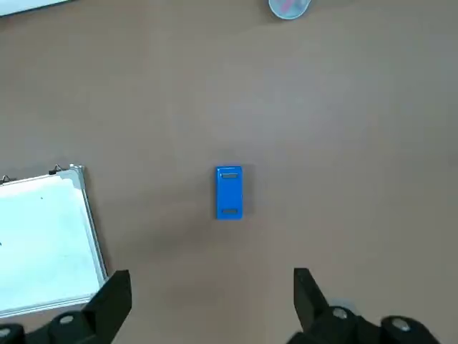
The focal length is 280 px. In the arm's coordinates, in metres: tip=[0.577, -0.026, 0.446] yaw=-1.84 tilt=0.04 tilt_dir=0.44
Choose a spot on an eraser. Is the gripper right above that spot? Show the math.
Eraser: pixel (229, 191)
Where the gripper would land: (231, 183)
Error right in the image ≈ -0.006 m
Error up in the image ≈ -0.016 m
Image right, in the arm's axes = (cos(yaw), sin(yaw)) = (cos(-1.84), sin(-1.84)) = (-0.266, -0.964)
Image up, in the arm's axes = (-sin(yaw), cos(yaw)) = (0.964, -0.266)
Move = error right × image right + error up × image up = -0.006 × (-0.266, -0.964) + (-0.016) × (0.964, -0.266) = (-0.014, 0.010) m
Target = tip + move = (0.577, -0.026) + (-0.014, 0.010) = (0.563, -0.016) m
Distance to move = √((-0.014)² + 0.010²) = 0.017 m
Lined up (within 0.02 m)? 0.017 < 0.02, so yes
